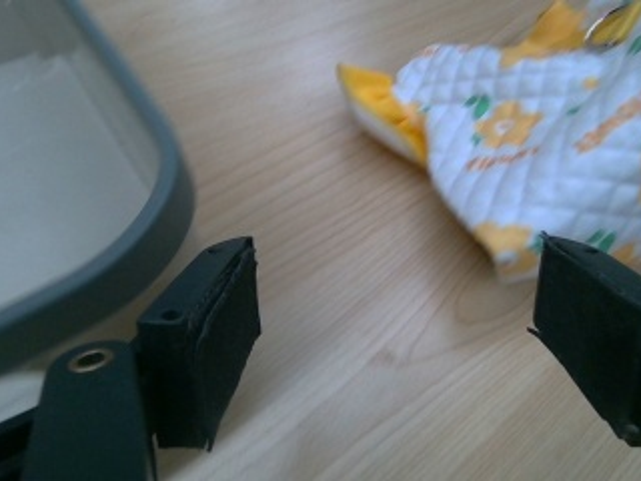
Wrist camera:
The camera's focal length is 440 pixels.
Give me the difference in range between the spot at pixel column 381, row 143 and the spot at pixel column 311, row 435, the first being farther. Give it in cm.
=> 8.1
